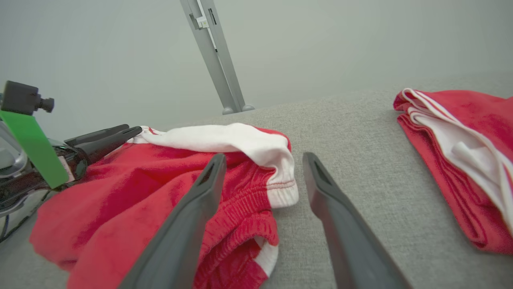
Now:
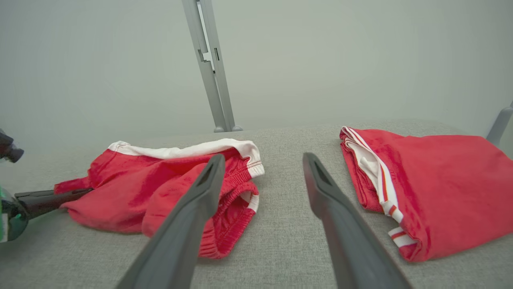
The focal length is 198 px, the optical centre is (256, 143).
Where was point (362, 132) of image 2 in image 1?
[436, 96]
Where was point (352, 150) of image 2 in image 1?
[426, 128]
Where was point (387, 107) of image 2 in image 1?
[437, 61]
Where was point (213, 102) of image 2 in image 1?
[216, 79]
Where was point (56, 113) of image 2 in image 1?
[58, 111]
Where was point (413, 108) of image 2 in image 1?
[472, 60]
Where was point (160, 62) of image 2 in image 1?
[150, 37]
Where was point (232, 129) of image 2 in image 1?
[242, 109]
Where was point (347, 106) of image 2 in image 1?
[384, 65]
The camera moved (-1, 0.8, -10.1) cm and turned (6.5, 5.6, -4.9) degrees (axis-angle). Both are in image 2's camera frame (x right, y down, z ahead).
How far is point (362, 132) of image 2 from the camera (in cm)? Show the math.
Match in image 1: (436, 96)
Lens distortion: too large to triangulate
Depth by eye ≈ 29.7 cm
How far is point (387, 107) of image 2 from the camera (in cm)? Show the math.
Match in image 1: (437, 61)
Lens distortion: too large to triangulate
Depth by eye ≈ 63.8 cm
